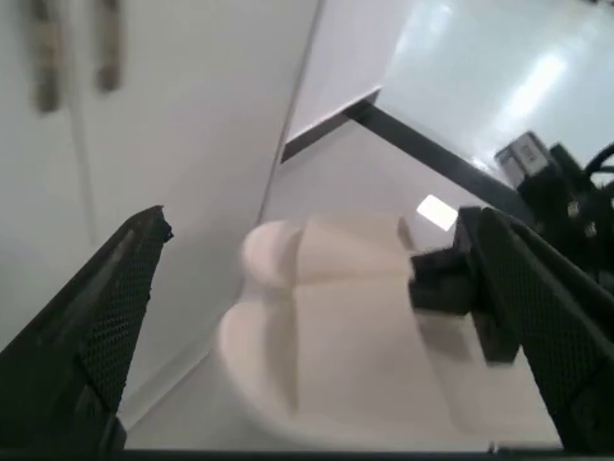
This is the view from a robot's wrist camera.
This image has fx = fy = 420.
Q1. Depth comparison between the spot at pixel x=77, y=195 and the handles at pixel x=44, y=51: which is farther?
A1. spot at pixel x=77, y=195

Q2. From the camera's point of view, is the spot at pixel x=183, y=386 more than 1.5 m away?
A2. No.

